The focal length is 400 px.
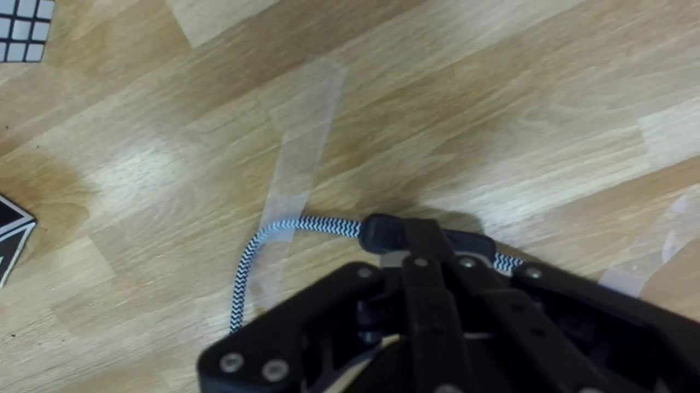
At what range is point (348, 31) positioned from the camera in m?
0.160

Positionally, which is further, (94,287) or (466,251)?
(94,287)

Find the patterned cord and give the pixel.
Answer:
(240, 278)

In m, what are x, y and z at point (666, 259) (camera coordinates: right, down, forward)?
(0.144, 0.028, 0.183)

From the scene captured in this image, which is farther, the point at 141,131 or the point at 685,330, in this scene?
the point at 141,131

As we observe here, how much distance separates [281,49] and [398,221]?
0.087 m

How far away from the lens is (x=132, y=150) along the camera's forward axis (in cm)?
18.6

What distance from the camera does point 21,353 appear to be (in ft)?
0.771

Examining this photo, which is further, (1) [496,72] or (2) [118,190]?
(2) [118,190]

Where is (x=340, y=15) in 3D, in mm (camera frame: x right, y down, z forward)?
(-4, -73, 158)

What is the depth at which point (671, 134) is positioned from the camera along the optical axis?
0.537 feet

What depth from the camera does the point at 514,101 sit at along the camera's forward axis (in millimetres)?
164

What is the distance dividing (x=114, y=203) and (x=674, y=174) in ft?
0.831

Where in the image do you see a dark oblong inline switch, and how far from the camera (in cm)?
[382,232], 17.4 cm

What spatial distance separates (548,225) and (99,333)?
0.242m

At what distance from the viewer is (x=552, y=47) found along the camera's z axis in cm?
15.6

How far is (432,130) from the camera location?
17.1cm

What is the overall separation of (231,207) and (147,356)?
10.9cm

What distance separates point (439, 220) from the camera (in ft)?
0.606
